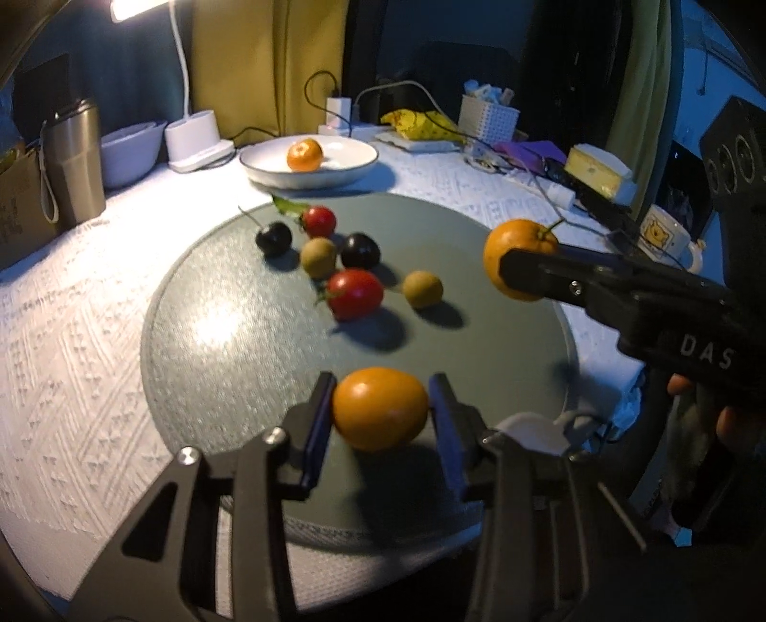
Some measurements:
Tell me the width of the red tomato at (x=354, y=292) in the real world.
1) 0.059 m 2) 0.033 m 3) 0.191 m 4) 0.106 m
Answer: 2
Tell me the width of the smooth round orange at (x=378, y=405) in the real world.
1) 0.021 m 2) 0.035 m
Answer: 2
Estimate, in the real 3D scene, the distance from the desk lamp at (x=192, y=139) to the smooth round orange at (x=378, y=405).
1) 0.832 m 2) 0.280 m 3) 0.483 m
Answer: 3
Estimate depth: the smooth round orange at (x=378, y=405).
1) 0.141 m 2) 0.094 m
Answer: 2
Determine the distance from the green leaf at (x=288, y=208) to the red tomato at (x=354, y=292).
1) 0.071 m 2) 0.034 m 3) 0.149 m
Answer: 3
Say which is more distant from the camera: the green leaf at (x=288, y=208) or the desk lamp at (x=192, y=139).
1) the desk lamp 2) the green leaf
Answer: 1
